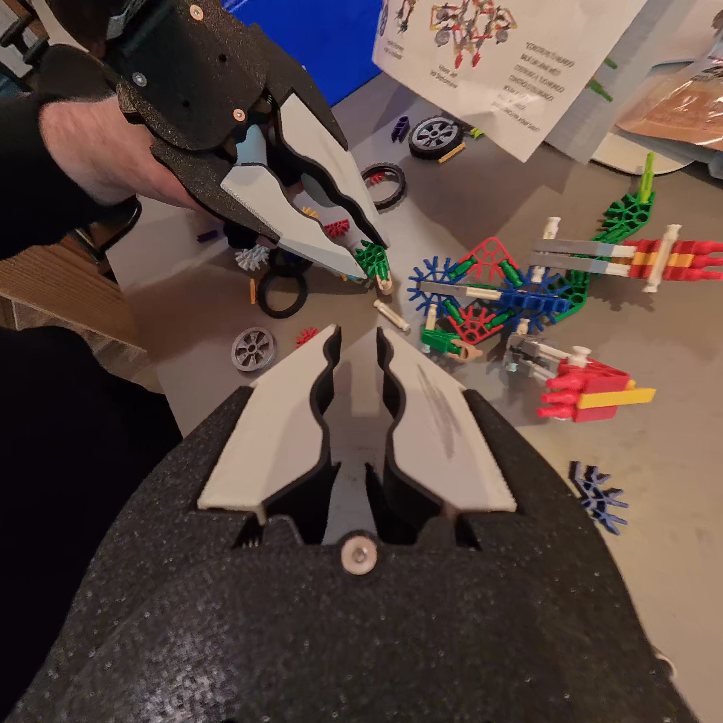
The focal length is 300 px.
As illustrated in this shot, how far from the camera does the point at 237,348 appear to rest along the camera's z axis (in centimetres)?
25.1

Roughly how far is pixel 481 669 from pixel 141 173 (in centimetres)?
26.7

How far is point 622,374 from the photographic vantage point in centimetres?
12.1

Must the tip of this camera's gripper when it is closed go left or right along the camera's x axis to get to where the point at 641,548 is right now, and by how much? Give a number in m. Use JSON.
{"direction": "right", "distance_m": 0.136}

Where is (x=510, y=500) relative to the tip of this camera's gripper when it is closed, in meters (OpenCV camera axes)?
(0.031, 0.044, -0.088)

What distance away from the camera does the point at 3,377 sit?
19.0 cm

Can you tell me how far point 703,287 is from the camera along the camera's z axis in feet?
0.58

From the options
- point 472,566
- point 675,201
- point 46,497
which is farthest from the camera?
point 675,201

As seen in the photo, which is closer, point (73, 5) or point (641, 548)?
point (73, 5)

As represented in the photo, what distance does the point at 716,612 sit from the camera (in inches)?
5.28

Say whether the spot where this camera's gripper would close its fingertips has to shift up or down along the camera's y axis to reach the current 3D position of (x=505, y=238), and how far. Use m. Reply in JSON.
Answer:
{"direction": "up", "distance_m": 0.075}

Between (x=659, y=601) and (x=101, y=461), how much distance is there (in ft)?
1.05

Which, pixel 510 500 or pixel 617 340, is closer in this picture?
pixel 510 500

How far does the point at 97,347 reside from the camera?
1740 millimetres

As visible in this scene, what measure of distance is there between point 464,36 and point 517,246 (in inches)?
4.72

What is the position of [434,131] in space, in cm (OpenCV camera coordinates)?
(6.5, -20.4, 26.9)

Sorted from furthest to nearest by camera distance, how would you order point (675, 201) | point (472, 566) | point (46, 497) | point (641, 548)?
point (675, 201)
point (46, 497)
point (641, 548)
point (472, 566)

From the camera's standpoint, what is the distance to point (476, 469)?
7.1cm

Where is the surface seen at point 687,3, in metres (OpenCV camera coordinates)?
(0.142, -0.156, 0.132)

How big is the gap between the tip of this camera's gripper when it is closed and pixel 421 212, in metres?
0.15

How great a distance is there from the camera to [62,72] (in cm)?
34.0

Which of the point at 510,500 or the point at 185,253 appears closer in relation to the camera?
the point at 510,500

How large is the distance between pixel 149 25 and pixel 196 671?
0.767 feet

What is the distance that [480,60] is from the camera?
0.15 metres

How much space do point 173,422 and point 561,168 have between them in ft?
1.22

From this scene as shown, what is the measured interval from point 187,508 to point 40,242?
0.33m

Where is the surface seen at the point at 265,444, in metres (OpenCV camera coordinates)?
(-0.024, 0.021, 0.076)
